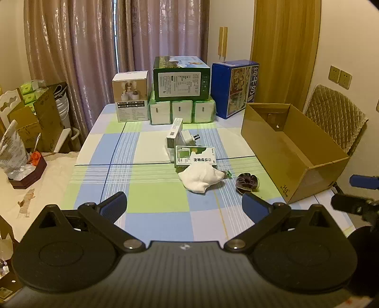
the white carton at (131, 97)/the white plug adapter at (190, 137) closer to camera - the white plug adapter
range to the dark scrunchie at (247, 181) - 0.430 m
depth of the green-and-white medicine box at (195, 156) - 0.484 m
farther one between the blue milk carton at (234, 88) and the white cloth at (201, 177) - the blue milk carton
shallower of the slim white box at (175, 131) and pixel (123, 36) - the slim white box at (175, 131)
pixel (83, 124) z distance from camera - 1.612 m
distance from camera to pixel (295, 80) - 0.880 m
